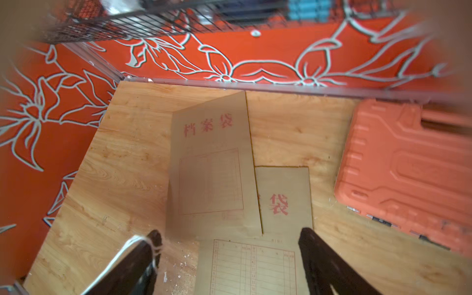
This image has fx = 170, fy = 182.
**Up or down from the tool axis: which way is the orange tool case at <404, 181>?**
down

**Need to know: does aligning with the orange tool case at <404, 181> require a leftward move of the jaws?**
no

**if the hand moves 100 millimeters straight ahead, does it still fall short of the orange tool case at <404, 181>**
yes

